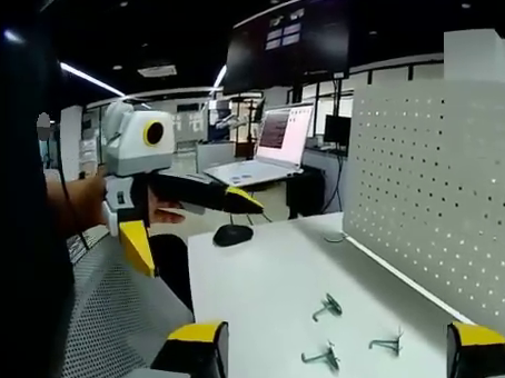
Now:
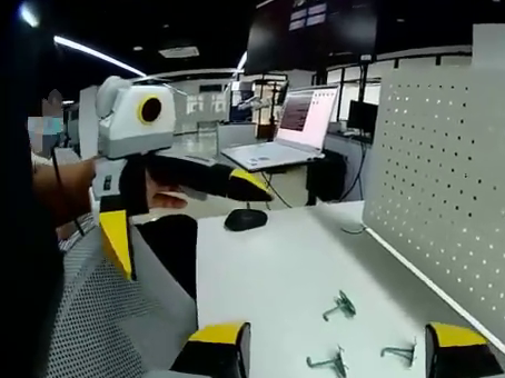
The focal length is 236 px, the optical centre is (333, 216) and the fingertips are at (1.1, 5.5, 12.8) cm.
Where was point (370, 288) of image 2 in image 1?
[355, 290]
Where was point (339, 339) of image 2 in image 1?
[329, 336]
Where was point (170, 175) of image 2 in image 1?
[171, 192]
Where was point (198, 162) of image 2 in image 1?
[196, 180]
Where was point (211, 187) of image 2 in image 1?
[209, 202]
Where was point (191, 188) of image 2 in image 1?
[191, 203]
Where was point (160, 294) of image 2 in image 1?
[161, 304]
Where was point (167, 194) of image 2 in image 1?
[166, 210]
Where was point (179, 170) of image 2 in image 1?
[179, 188]
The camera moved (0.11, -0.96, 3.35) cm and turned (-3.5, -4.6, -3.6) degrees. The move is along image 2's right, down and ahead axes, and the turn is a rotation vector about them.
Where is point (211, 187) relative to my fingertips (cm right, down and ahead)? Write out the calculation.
In image 1: (209, 202)
Lens distortion: too large to triangulate
Depth by eye ≈ 20.4 cm
Right of the camera ≈ -11.7 cm
Down from the camera ≈ -2.8 cm
Offset = (right, down, depth) - fingertips = (-11.7, -2.8, 20.4) - (1.1, 5.5, 12.8) = (-12.8, -8.3, 7.6) cm
Would closing now pinch that exact spot? no
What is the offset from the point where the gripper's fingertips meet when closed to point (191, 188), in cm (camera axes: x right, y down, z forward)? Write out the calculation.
In image 1: (191, 203)
Lens distortion: too large to triangulate
Depth by eye ≈ 20.3 cm
Right of the camera ≈ -14.1 cm
Down from the camera ≈ -2.8 cm
Offset = (right, down, depth) - fingertips = (-14.1, -2.8, 20.3) - (1.1, 5.5, 12.8) = (-15.2, -8.3, 7.5) cm
Would closing now pinch that exact spot? no
